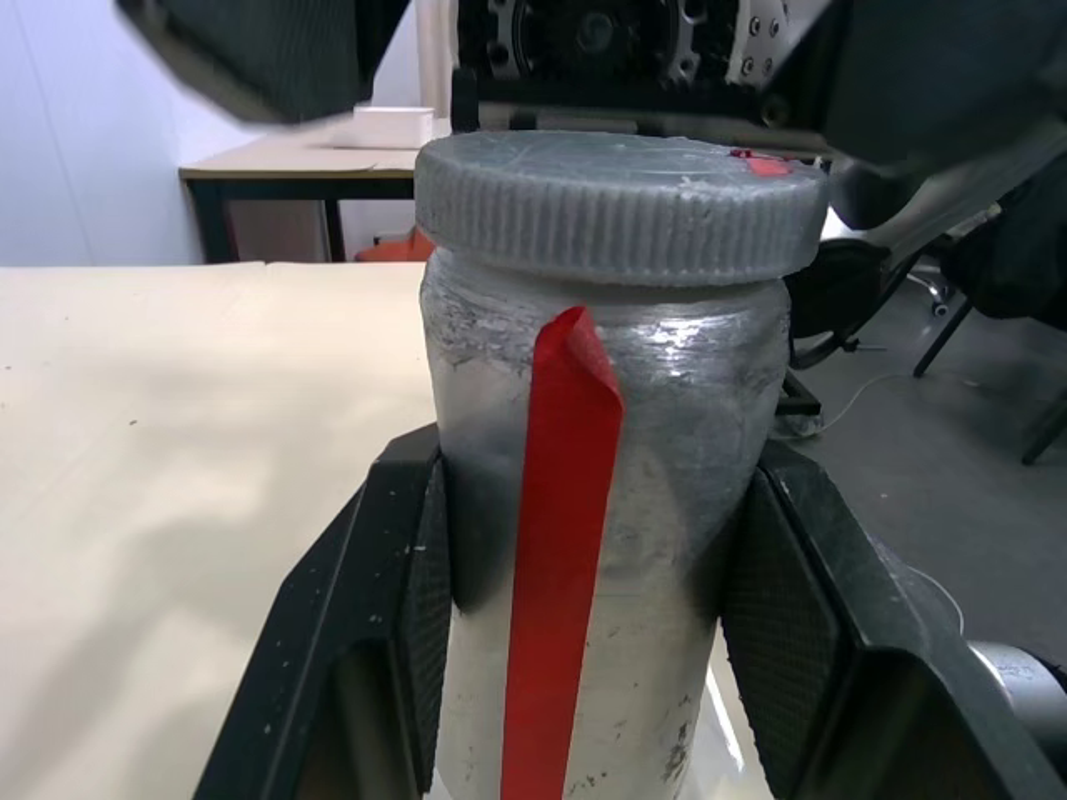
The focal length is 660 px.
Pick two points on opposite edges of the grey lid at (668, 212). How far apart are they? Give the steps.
True span ≈ 4.4 cm
Edges: (415, 194), (823, 223)
Span in pixels = √((823 − 415)² + (223 − 194)²) = 409 px
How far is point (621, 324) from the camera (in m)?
0.07
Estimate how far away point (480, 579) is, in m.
0.08
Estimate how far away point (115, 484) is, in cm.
37.3
